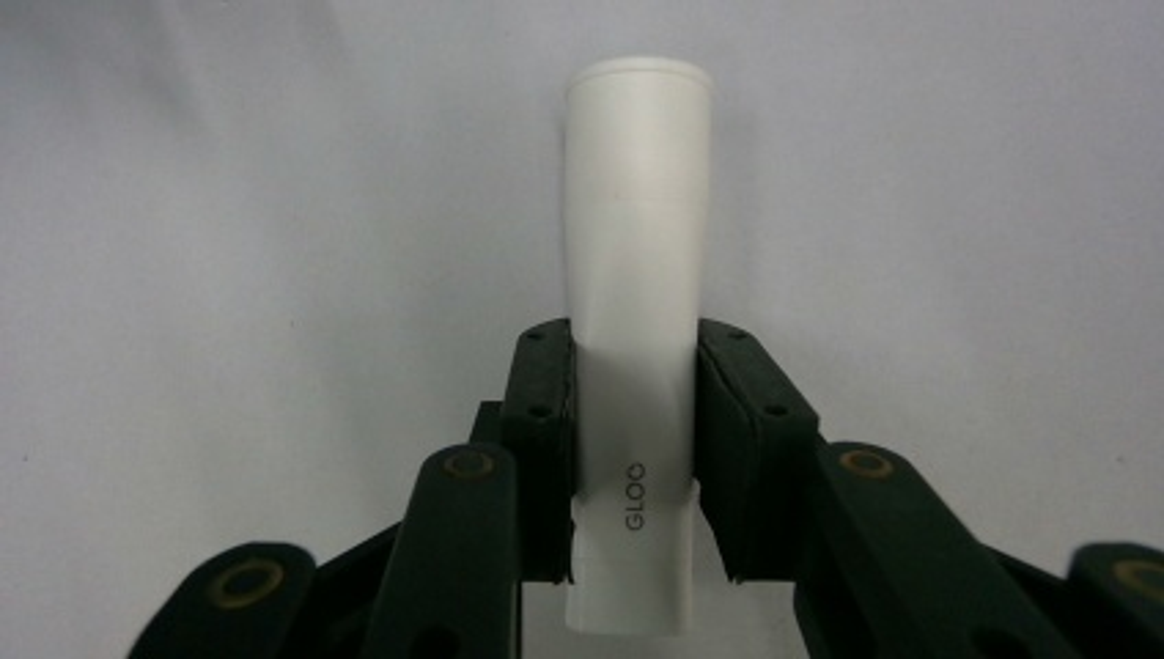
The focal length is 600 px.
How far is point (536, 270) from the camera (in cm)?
11.4
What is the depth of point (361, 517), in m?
0.115
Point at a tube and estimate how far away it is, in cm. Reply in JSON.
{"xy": [638, 259], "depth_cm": 8.6}
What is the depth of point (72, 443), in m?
0.119
